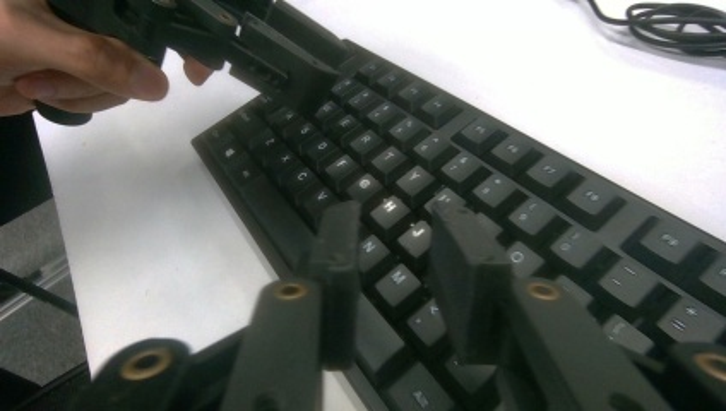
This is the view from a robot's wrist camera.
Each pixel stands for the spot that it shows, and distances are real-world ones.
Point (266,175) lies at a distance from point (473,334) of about 0.152 meters.
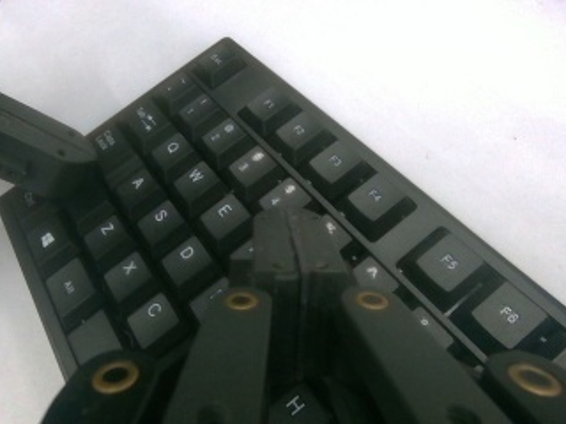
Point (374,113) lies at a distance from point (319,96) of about 0.026 meters.
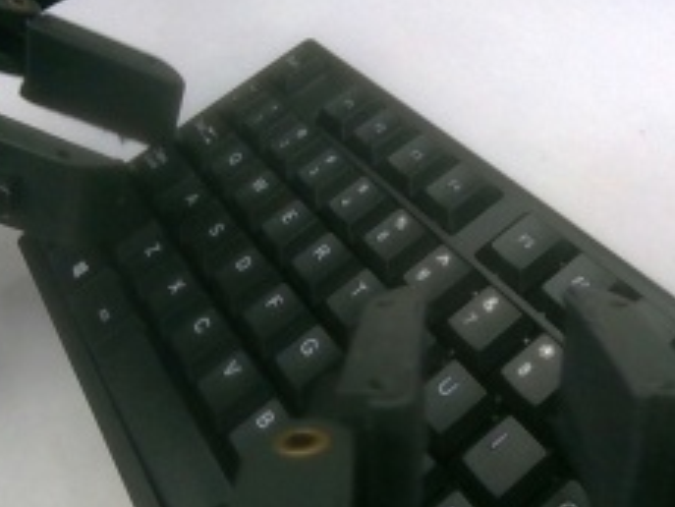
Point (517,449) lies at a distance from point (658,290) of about 0.050 meters.
